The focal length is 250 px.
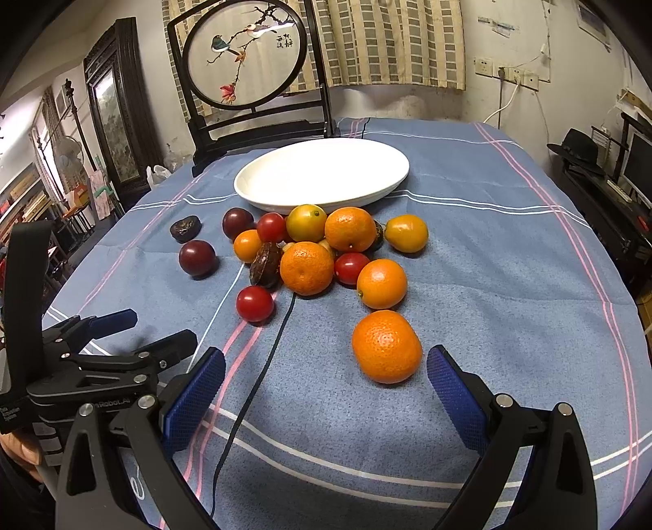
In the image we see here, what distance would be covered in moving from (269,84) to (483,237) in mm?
1059

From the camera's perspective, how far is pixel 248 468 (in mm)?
117

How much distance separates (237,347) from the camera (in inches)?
7.28

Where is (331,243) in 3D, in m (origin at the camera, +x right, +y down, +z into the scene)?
(0.003, -0.028, 0.209)

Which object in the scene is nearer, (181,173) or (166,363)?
(166,363)

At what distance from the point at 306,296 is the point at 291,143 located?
1.627ft

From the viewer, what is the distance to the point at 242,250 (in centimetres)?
23.7

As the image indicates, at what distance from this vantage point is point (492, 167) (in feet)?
1.129

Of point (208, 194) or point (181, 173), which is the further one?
point (181, 173)

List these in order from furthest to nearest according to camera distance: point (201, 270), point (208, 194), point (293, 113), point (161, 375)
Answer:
point (293, 113) > point (208, 194) > point (201, 270) > point (161, 375)

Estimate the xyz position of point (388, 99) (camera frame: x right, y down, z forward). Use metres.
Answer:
(0.278, -0.813, 0.917)

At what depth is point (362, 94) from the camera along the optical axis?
3.042 feet

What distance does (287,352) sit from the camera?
0.583 ft

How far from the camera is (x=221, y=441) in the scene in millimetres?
131

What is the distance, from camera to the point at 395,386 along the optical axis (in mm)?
148

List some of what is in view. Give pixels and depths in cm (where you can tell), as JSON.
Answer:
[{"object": "black cable", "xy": [261, 375]}, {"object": "dark wooden chair", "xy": [249, 82], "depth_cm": 83.5}, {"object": "lone orange", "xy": [386, 347], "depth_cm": 13.0}, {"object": "empty white oval plate", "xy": [322, 171], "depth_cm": 38.0}]

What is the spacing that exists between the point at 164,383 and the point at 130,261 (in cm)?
24.7

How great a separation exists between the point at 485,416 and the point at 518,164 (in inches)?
19.20
